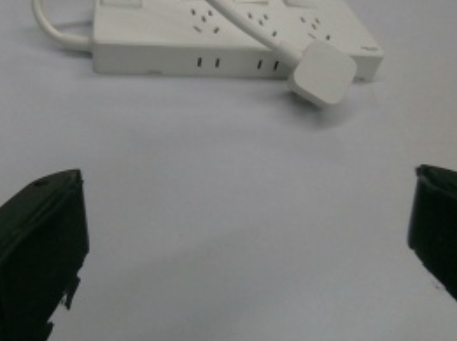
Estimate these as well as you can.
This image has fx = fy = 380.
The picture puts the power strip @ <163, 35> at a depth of 255 mm.
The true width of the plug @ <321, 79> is 35 mm.
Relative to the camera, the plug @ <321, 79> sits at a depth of 242 mm.
